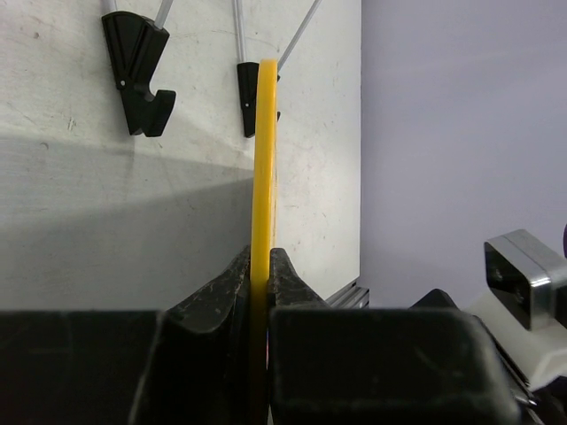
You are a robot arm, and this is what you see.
Query: depth of pixel column 35, row 33
Give it in cm.
Result: 17.5 cm
Query: How far into the scene is pixel column 467, row 67, counting from the camera? Give it in cm.
Result: 71.3 cm
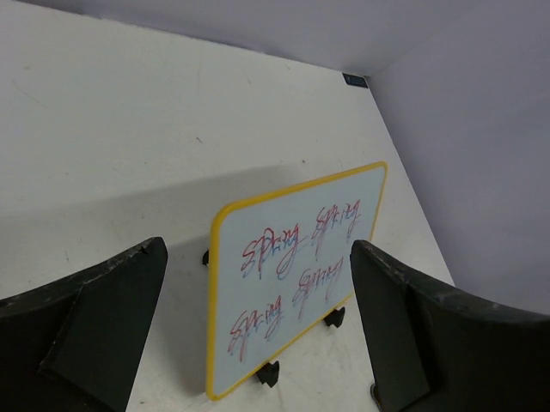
Query: depth of pixel column 337, row 21
Give it in cm.
Result: 61.4 cm
Query: How far into the scene is pixel column 29, row 121, counting from the camera? Give it in cm.
Result: 33.0 cm
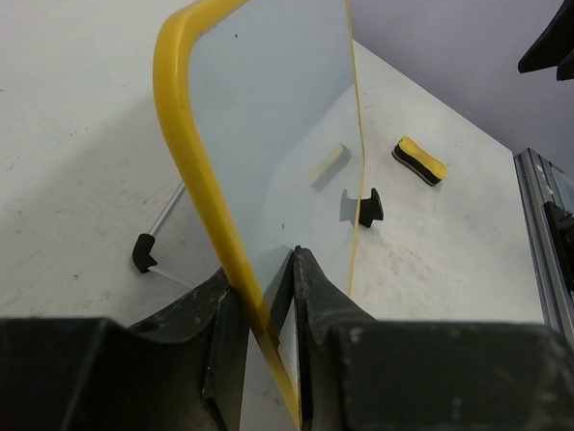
Query: depth of pixel column 464, row 408
Give it in cm.
Result: 2.8 cm
Query: How far into the scene is pixel column 279, row 35, counting from the camera? Give it in cm.
Result: 13.5 cm
